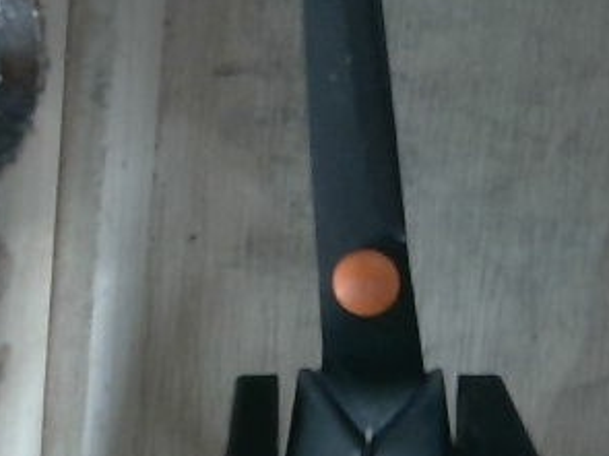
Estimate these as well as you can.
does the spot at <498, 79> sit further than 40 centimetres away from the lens No
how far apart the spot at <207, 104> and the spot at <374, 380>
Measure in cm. 10.7 centimetres
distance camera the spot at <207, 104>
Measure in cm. 23.0 centimetres
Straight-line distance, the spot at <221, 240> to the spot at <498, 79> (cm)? 7.6 centimetres
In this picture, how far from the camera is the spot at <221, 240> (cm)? 23.5 centimetres
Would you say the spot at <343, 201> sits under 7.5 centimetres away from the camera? No
